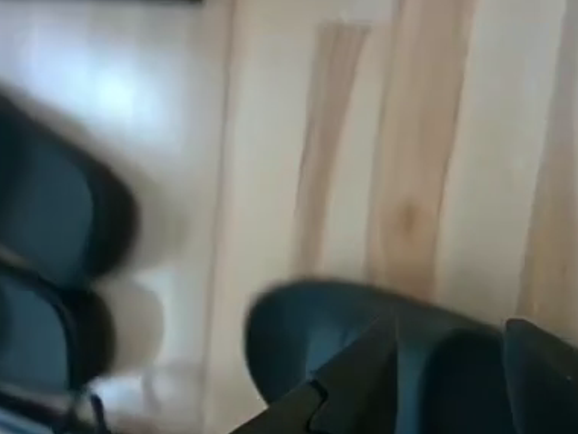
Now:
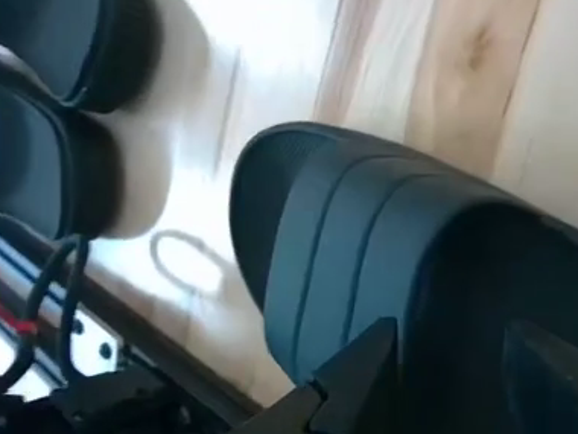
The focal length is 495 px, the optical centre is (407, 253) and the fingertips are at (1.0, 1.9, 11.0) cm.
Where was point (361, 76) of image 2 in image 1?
[325, 241]
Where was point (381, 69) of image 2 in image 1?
[339, 235]
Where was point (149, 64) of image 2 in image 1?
[131, 236]
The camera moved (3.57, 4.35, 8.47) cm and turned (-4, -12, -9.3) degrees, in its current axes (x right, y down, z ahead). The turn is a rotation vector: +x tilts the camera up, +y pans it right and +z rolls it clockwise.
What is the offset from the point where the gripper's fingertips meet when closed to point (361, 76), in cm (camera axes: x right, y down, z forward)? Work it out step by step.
Match in image 1: (325, 241)
Lens distortion: small
With the camera's turn undone = (325, 241) rotated by (4, 12, 9.3) degrees = (435, 202)
Disparity in y = 202 - 76 = 126 px
Pixels from centre = 202 - 253 = -51 px
Depth = (focal length * move down - pixels from centre * move ahead) / disparity = (495 * 4.35 - (-51) * 8.47) / 126 = (2153.25 - (-431.97)) / 126 = 2585.22 / 126 = 20.5 cm
Right of the camera = (x - centre x) * depth / focal length = (361 - 407) * 20.5 / 495 = -1.9 cm
Down from the camera = (y - centre y) * depth / focal length = (76 - 253) * 20.5 / 495 = -7.3 cm
Offset = (right, down, depth) - fingertips = (-1.9, -7.3, 20.5) - (1.0, 1.9, 11.0) = (-2.9, -9.2, 9.5) cm
Is that point where the fingertips would close? no
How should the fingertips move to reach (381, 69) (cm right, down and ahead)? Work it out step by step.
Match in image 1: (339, 235)
Lens distortion: small
With the camera's turn undone = (339, 235) rotated by (4, 12, 9.3) degrees = (449, 198)
Disparity in y = 198 - 69 = 129 px
Pixels from centre = 198 - 253 = -55 px
Depth = (focal length * move down - pixels from centre * move ahead) / disparity = (495 * 4.35 - (-55) * 8.47) / 129 = (2153.25 - (-465.85)) / 129 = 2619.1 / 129 = 20.3 cm
Right of the camera = (x - centre x) * depth / focal length = (381 - 407) * 20.3 / 495 = -1.1 cm
Down from the camera = (y - centre y) * depth / focal length = (69 - 253) * 20.3 / 495 = -7.5 cm
Offset = (right, down, depth) - fingertips = (-1.1, -7.5, 20.3) - (1.0, 1.9, 11.0) = (-2.1, -9.4, 9.3) cm
Is that point where the fingertips would close? no
